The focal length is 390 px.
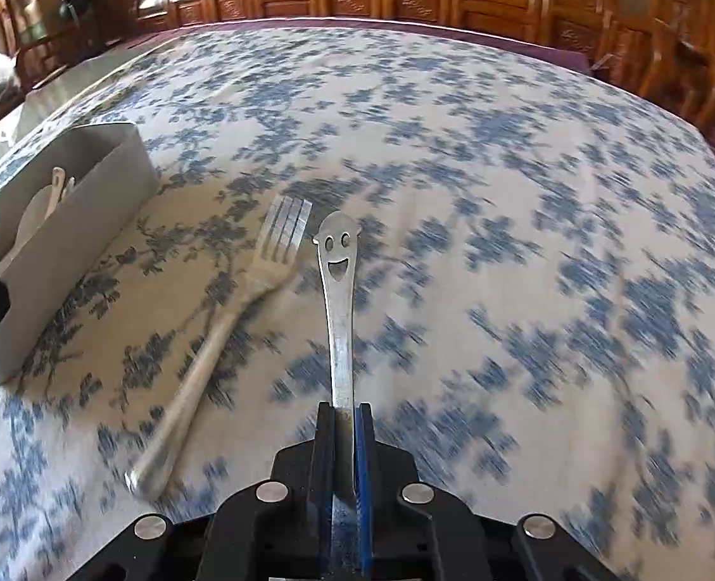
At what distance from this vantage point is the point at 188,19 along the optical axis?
1226 mm

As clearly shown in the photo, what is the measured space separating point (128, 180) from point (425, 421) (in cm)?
24.8

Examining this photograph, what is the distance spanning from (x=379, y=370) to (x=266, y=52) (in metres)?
0.505

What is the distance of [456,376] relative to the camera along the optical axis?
0.564 feet

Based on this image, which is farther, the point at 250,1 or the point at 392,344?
the point at 250,1

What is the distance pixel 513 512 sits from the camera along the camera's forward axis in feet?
0.432

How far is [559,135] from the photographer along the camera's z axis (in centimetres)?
31.6

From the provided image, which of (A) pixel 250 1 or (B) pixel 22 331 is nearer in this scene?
(B) pixel 22 331

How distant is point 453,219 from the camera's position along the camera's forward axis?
9.34 inches

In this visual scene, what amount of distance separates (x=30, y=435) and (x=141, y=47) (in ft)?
2.825

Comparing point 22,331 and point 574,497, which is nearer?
point 574,497

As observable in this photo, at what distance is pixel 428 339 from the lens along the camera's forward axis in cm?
18.4

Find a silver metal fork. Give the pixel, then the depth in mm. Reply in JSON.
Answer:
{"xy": [220, 337], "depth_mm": 185}

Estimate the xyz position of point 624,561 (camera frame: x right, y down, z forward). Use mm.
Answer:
(121, 116, 109)

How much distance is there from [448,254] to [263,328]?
0.110 meters

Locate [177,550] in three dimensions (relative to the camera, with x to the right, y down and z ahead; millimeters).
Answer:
(-37, 54, 61)

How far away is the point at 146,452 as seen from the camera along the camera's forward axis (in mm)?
148

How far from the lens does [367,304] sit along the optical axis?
19.8 cm
